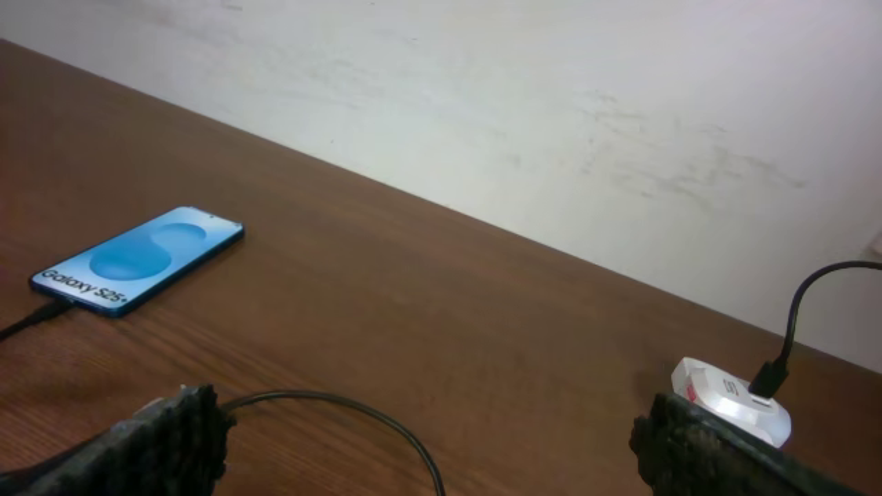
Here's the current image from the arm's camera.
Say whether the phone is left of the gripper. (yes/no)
Yes.
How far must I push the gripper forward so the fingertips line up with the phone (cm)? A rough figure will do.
22
